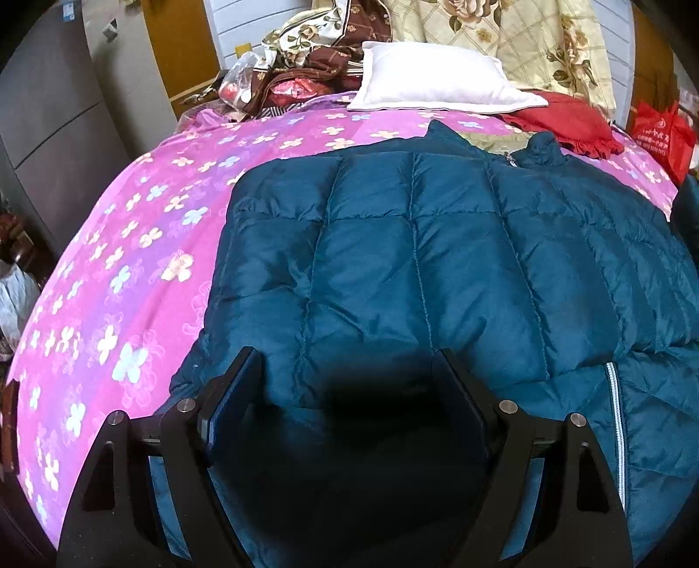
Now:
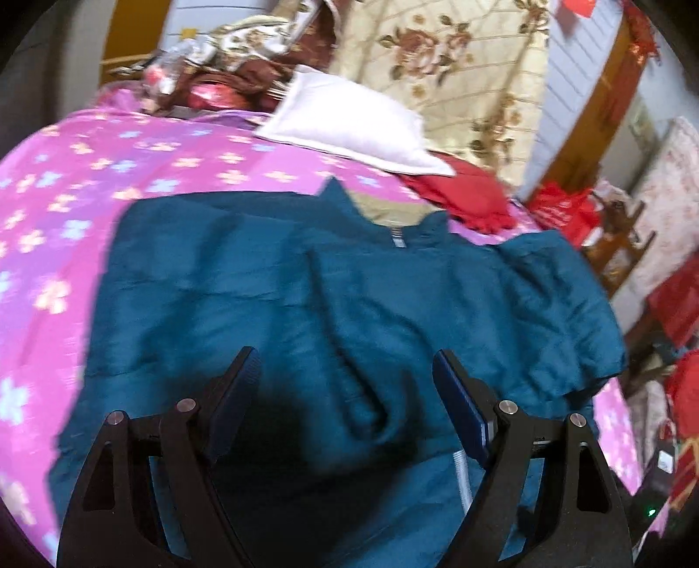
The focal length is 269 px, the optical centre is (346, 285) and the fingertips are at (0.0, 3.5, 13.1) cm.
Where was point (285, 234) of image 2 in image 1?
[401, 161]
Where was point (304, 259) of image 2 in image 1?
[425, 176]
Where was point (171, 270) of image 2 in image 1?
[296, 206]
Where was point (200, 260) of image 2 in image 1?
[322, 195]
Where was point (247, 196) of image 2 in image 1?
[357, 148]
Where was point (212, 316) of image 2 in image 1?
[341, 236]
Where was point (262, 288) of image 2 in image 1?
[388, 206]
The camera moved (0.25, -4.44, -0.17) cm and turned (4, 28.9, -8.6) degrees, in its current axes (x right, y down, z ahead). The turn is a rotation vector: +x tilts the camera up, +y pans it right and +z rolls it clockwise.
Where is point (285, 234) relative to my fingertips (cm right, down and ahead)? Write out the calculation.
Match in image 1: (401, 161)
Lens distortion: too large to triangulate
Depth by eye ≈ 20.2 cm
Right of the camera = (x - centre x) · depth / focal length = (285 - 346) · 20.2 / 269 = -4.6 cm
Down from the camera = (y - centre y) · depth / focal length = (234 - 285) · 20.2 / 269 = -3.8 cm
From the fingertips = (right, down, depth) - fingertips = (-4.6, -3.8, 20.2) - (0.0, 3.5, 13.1) = (-4.6, -7.3, 7.1) cm
Would closing now pinch that exact spot? no
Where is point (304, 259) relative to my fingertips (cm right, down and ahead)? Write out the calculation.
Match in image 1: (425, 176)
Lens distortion: too large to triangulate
Depth by eye ≈ 19.4 cm
Right of the camera = (x - centre x) · depth / focal length = (304 - 346) · 19.4 / 269 = -3.0 cm
Down from the camera = (y - centre y) · depth / focal length = (259 - 285) · 19.4 / 269 = -1.9 cm
From the fingertips = (right, down, depth) - fingertips = (-3.0, -1.9, 19.4) - (0.0, 3.5, 13.1) = (-3.0, -5.4, 6.3) cm
Would closing now pinch that exact spot? no
